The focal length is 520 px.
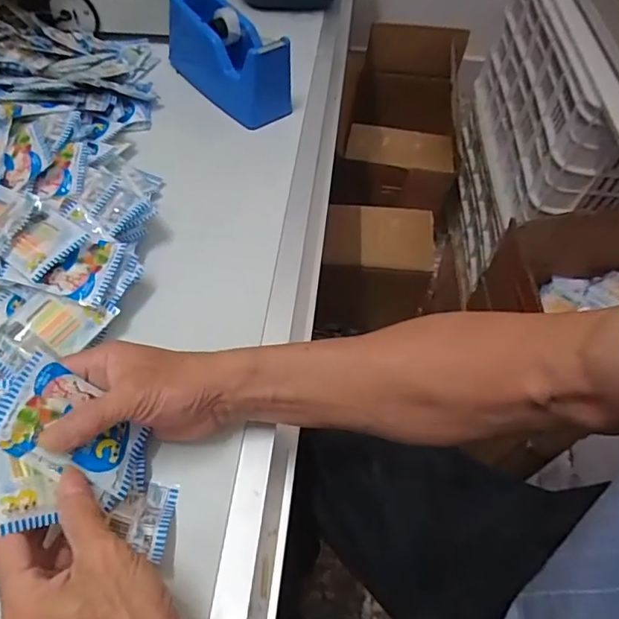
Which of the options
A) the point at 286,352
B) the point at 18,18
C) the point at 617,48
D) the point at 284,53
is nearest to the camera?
the point at 286,352

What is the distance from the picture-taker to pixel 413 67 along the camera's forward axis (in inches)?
66.62

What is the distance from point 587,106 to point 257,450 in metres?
0.78

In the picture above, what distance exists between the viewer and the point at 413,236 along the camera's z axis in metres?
1.14

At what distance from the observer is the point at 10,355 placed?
0.39m

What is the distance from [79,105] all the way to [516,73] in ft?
3.37

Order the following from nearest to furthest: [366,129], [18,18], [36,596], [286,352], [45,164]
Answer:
[36,596] → [286,352] → [45,164] → [18,18] → [366,129]

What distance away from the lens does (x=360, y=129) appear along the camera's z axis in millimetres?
1387

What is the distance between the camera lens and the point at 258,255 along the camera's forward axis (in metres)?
0.64

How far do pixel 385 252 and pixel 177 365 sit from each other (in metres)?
0.86

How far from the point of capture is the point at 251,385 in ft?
1.20

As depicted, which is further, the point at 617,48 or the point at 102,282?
the point at 617,48

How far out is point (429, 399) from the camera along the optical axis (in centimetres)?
37.9

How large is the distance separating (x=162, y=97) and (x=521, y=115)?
827 millimetres

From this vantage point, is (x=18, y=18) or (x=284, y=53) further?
(x=18, y=18)

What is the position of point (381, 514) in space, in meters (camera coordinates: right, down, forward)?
(0.062, 0.191, 0.514)

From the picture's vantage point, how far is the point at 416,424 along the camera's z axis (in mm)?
386

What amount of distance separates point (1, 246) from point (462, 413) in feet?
1.32

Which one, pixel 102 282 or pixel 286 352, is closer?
pixel 286 352

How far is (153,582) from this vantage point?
0.920 ft

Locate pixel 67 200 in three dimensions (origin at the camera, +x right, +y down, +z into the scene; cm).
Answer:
(-23.6, -10.7, 46.7)

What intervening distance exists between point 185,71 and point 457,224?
967mm

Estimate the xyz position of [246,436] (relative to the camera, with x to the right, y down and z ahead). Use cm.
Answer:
(-5.2, 9.8, 40.6)
